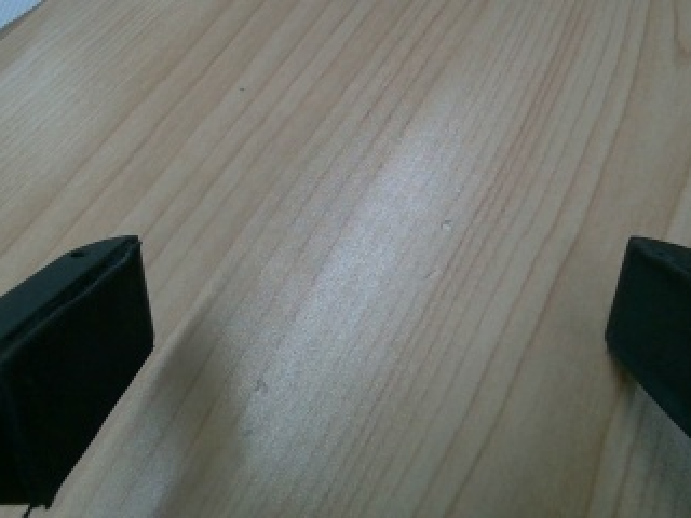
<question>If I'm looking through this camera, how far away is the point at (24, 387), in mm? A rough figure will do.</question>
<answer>56</answer>
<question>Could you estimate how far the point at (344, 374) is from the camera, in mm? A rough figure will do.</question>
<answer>100</answer>
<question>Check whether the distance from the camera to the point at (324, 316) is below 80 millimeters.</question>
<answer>No</answer>
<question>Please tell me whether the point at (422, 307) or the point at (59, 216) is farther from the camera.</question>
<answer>point at (59, 216)</answer>
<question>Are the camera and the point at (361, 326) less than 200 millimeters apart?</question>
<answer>Yes</answer>
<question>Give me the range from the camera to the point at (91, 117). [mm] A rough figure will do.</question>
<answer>138</answer>
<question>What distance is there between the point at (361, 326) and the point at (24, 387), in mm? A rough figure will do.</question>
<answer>63</answer>
